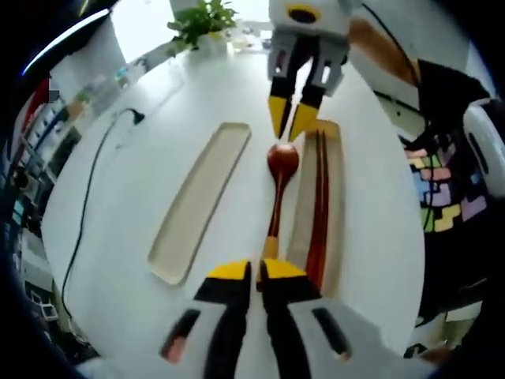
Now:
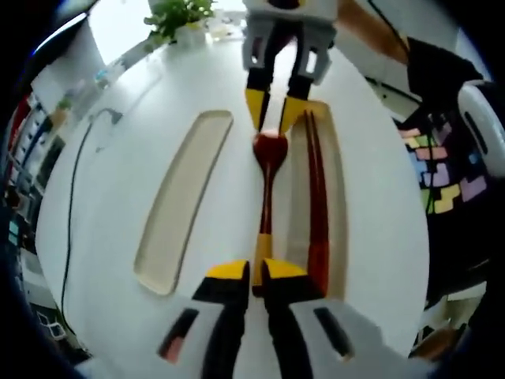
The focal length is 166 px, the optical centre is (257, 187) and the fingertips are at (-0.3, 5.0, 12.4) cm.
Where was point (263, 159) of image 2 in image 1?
[276, 171]
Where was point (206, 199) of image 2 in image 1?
[221, 204]
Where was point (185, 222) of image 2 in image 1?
[200, 222]
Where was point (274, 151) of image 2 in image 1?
[286, 166]
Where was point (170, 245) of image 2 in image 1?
[185, 242]
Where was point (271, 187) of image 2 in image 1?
[282, 196]
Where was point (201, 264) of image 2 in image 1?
[212, 260]
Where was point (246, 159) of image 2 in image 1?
[261, 172]
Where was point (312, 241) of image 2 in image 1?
[311, 245]
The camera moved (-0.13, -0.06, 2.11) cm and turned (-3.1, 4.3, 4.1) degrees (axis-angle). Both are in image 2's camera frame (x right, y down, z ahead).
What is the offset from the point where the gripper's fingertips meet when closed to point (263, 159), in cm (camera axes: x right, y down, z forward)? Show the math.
In image 1: (276, 171)
Lens distortion: small
With the camera's turn undone = (276, 171) rotated by (3.1, -4.3, -4.1) degrees = (262, 161)
Parallax in y = 161 − 159 = 2 px, too small to triangulate
Estimated depth ≈ 17.0 cm
Right of the camera = (x − centre x) × depth / focal length = (263 − 257) × 17.0 / 166 = 0.6 cm
Down from the camera = (y − centre y) × depth / focal length = (159 − 187) × 17.0 / 166 = -2.9 cm
Offset = (right, down, depth) − fingertips = (0.6, -2.9, 17.0) − (-0.3, 5.0, 12.4) = (0.9, -7.9, 4.6) cm
Between the fingers? no
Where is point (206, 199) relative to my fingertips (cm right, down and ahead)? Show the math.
In image 1: (221, 204)
Lens distortion: small
With the camera's turn undone = (221, 204) rotated by (3.1, -4.3, -4.1) degrees = (209, 198)
Parallax in x = 209 − 206 = 3 px, too small to triangulate
Estimated depth ≈ 16.3 cm
Right of the camera ≈ -5.2 cm
Down from the camera ≈ 1.2 cm
Offset = (right, down, depth) − fingertips = (-5.2, 1.2, 16.3) − (-0.3, 5.0, 12.4) = (-4.9, -3.8, 3.9) cm
Between the fingers? no
